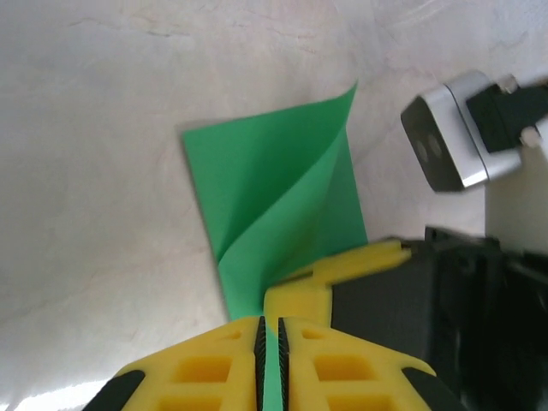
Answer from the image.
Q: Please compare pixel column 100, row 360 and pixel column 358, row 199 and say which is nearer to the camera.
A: Pixel column 100, row 360.
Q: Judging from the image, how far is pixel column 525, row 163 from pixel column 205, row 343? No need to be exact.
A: About 12 cm.
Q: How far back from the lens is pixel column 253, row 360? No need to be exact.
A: About 7 cm.
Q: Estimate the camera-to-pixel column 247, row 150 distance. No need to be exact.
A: About 14 cm.
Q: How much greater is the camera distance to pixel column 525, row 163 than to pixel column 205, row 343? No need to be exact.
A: About 4 cm.
